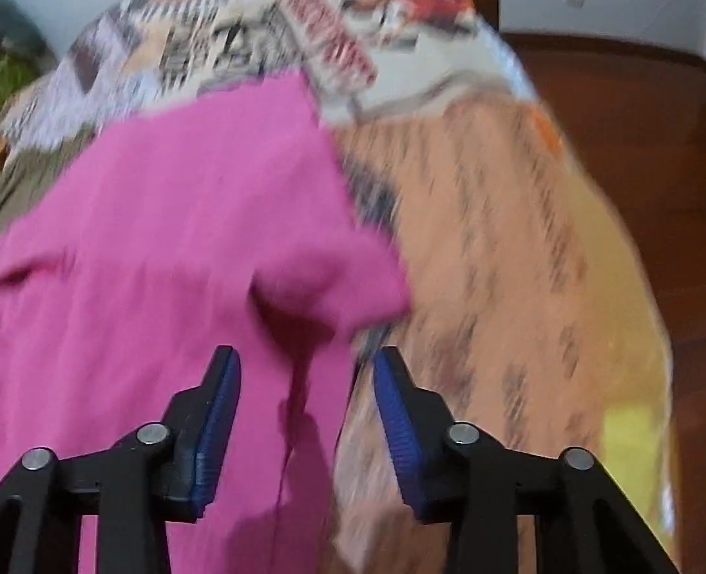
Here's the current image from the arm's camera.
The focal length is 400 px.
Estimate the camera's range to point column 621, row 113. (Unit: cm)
Its depth is about 102.7 centimetres.

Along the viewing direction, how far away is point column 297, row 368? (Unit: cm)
Approximately 17.0 centimetres.

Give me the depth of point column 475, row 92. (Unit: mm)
Estimated at 258 millimetres.

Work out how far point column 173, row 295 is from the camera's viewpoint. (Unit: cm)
Close to 17.4 centimetres.

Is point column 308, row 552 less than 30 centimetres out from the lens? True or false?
True

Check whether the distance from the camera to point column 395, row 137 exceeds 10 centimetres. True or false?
True

